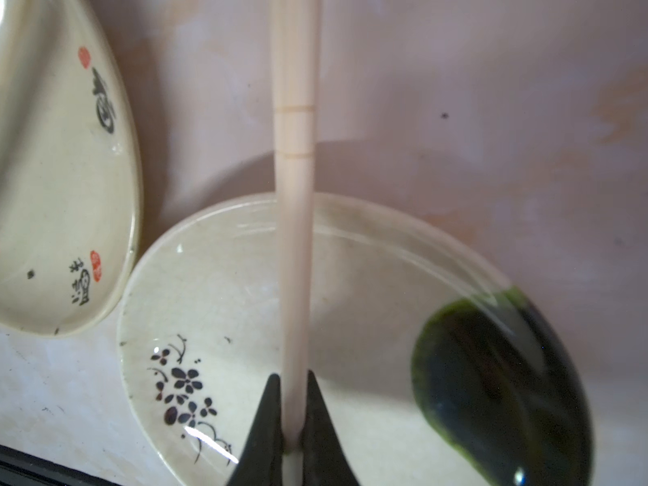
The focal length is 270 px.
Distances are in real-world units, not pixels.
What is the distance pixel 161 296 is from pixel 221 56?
75 mm

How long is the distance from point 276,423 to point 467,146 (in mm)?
83

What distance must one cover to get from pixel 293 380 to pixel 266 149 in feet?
0.220

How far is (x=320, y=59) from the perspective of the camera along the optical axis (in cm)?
7.0

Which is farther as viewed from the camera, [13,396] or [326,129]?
[13,396]

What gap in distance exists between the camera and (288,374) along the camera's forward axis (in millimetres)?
88

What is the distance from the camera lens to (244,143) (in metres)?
0.080

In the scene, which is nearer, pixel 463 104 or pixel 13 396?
pixel 463 104

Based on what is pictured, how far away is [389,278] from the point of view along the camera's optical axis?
0.081m

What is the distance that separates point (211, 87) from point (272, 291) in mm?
62

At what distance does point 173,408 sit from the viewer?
0.113 metres

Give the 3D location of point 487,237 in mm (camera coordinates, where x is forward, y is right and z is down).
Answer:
(79, 43, -2)

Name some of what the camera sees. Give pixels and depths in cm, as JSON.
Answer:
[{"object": "cream flower-print plate", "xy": [216, 295], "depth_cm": 9.4}]

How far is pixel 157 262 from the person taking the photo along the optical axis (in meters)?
0.081

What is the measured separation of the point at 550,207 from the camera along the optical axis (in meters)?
0.075

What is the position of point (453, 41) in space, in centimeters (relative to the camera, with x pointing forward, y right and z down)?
(6.6, 3.0, -4.4)

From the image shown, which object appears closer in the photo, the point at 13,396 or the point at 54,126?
the point at 54,126

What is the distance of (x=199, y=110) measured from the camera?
0.079 metres
